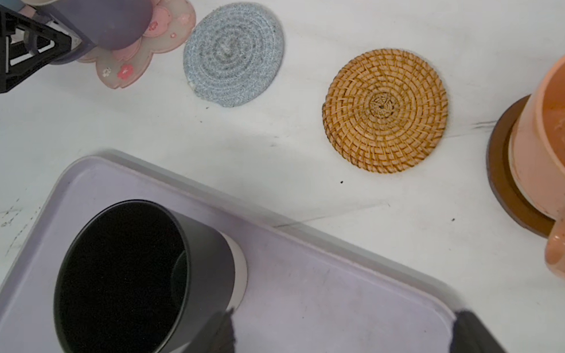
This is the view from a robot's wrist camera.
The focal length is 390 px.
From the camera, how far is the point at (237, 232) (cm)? 34.3 cm.
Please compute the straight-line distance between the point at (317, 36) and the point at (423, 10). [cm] 10.4 cm.
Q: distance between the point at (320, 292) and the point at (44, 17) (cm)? 34.4 cm.
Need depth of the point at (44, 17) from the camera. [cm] 38.3 cm.
